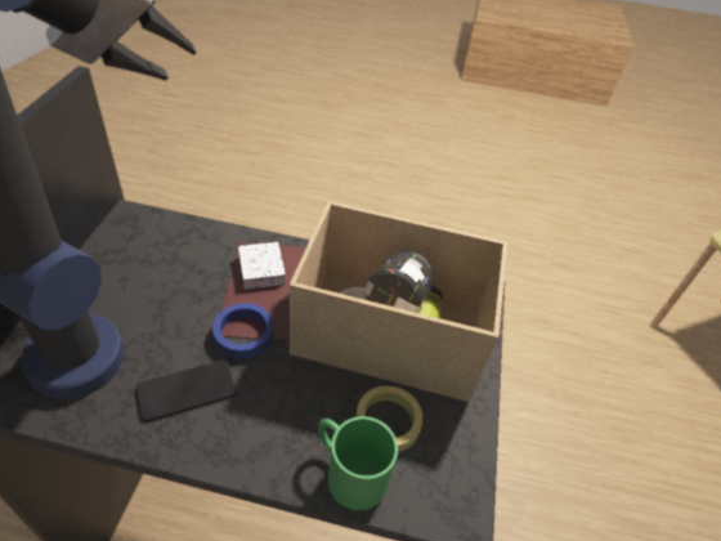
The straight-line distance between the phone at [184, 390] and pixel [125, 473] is 31.0 inches.
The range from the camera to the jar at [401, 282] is 33.2 inches.
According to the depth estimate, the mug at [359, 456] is 31.9 inches from the camera.
